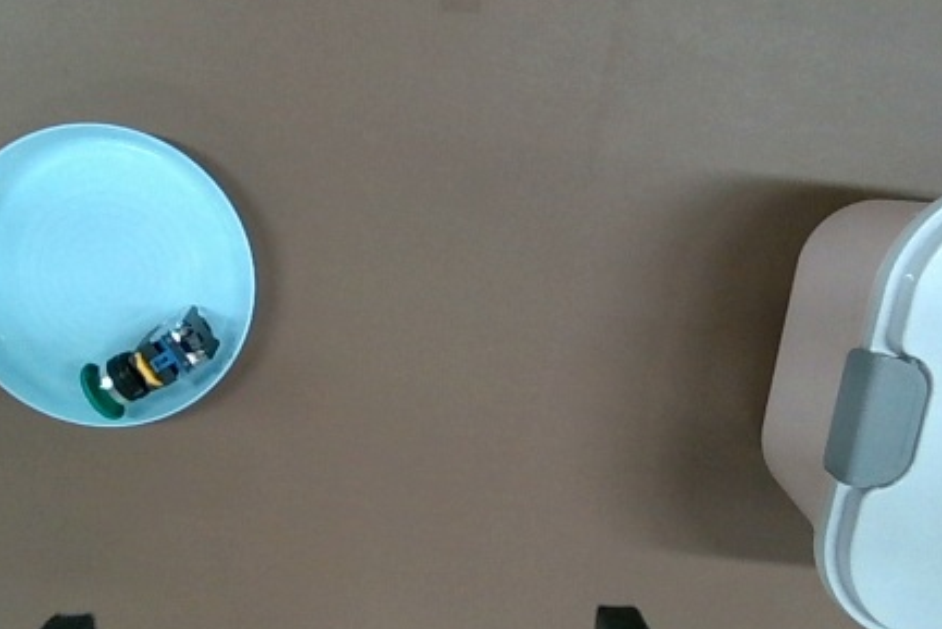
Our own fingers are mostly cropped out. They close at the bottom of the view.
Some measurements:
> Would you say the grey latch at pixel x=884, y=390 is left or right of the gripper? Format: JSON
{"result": "right"}
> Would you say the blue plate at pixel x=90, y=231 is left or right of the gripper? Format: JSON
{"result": "left"}
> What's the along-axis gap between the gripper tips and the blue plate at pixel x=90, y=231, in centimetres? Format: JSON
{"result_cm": 35.6}
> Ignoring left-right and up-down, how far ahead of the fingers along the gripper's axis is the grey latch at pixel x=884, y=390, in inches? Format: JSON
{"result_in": 8.6}
